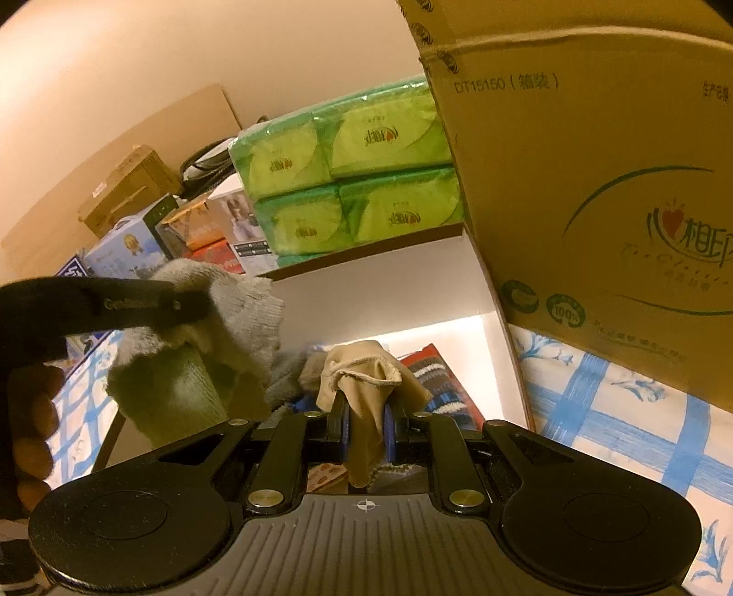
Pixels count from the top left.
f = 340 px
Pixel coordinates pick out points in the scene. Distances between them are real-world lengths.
direct distance point (322, 279)–point (325, 440): 11 inches
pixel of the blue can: not in this picture
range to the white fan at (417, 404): no white fan visible
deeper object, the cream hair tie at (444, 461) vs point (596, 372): cream hair tie not visible
beige cloth pixel: (362, 381)
